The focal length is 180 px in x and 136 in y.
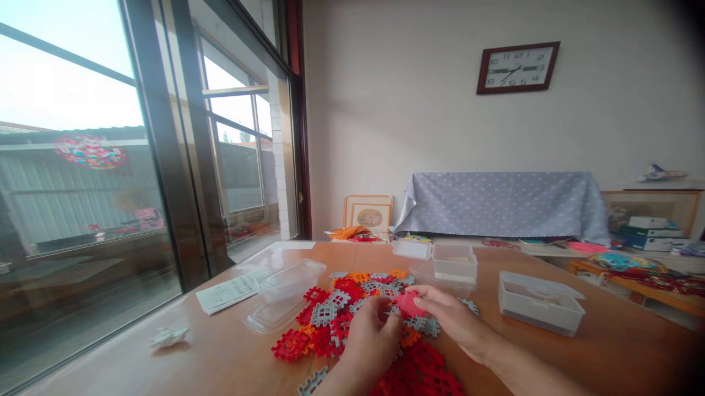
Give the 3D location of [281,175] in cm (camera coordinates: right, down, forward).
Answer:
(-68.4, -34.7, 164.8)

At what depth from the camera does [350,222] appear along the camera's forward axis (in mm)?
1827

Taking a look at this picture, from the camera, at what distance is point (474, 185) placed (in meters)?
1.45

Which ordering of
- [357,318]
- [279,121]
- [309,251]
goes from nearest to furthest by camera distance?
1. [357,318]
2. [309,251]
3. [279,121]

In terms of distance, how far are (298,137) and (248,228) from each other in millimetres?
1467

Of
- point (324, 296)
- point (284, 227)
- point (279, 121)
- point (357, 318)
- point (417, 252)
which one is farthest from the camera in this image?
point (284, 227)

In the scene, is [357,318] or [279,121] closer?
[357,318]

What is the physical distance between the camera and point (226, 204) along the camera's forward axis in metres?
2.70

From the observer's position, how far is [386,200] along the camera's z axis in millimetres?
1753

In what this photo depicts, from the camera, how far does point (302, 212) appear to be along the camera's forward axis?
1.64m

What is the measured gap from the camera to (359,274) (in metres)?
0.58

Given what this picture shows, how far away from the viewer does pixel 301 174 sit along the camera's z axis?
1558 millimetres

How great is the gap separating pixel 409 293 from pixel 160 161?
2.974 ft

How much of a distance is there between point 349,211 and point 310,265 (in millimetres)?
1313

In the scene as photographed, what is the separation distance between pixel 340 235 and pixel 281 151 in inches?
44.77

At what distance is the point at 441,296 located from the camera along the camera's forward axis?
0.32m

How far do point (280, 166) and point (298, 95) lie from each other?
0.75 m

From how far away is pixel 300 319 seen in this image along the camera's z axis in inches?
15.78

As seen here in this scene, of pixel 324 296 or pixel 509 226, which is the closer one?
pixel 324 296

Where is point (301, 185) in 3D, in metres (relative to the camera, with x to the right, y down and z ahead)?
(-0.477, -0.210, 1.577)

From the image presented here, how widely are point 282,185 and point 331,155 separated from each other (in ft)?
1.96

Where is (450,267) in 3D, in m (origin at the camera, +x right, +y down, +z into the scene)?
(0.287, 0.256, 0.523)

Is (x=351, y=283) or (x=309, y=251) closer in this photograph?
(x=351, y=283)
